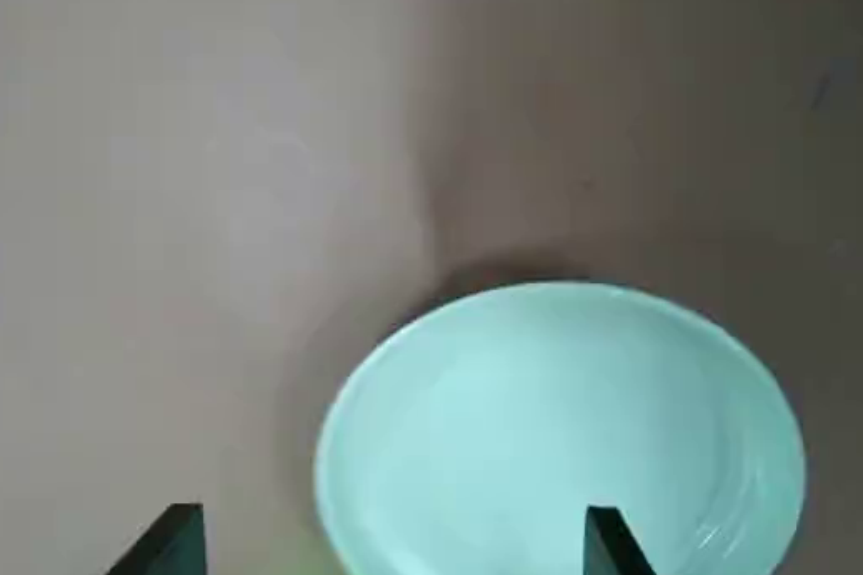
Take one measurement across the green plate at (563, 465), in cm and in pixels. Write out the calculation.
Actual size ≈ 20.2 cm
Edges: (333, 549), (778, 388)
Size in the image = √((778 - 333)² + (549 - 388)²) = 473 px
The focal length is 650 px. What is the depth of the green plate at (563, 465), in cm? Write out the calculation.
Distance = focal length · actual size / size in the image = 650 · 20.2 / 473 = 27.8 cm
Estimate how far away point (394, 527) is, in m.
0.311
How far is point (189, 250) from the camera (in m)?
0.265
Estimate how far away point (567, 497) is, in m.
0.297
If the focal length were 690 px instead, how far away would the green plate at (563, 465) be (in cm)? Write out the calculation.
Distance = focal length · actual size / size in the image = 690 · 20.2 / 473 = 29.5 cm
